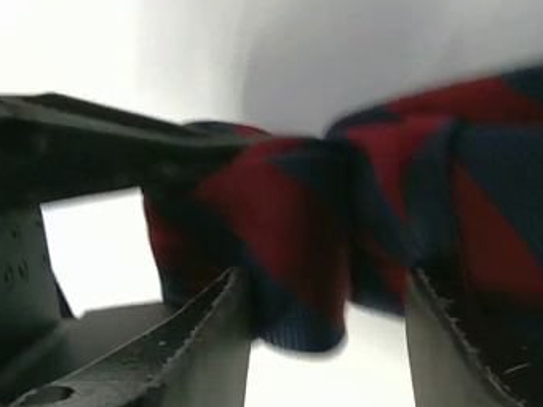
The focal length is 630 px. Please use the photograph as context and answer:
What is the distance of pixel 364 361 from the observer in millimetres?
195

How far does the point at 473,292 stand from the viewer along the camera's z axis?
127mm

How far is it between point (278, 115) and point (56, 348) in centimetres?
9.8

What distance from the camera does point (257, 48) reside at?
210 mm

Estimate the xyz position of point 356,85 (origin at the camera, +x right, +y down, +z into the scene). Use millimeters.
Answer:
(24, -33, 174)

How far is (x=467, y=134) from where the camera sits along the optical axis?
0.128 metres

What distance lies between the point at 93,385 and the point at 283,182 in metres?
0.077

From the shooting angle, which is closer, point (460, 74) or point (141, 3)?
point (460, 74)

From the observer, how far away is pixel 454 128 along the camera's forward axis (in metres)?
0.130

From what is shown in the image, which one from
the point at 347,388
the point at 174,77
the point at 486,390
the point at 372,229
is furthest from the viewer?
the point at 174,77

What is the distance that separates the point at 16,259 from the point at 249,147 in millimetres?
67

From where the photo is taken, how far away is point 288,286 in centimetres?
14.7

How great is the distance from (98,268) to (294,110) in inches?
8.30

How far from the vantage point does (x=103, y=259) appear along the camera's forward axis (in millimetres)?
362

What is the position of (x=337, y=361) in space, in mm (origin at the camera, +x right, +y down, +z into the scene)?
(22, 52, 207)

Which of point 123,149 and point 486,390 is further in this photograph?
point 123,149

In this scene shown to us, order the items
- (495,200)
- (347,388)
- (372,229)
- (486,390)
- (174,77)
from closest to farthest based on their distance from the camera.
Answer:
1. (486,390)
2. (495,200)
3. (372,229)
4. (347,388)
5. (174,77)

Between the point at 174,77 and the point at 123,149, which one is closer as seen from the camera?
the point at 123,149

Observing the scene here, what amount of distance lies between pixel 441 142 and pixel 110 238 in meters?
0.248

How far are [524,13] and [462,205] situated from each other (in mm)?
42

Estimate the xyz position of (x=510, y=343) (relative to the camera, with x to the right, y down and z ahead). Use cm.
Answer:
(3.7, 2.2, 9.4)

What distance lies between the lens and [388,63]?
0.534 feet

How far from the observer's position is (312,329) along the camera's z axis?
0.148 m
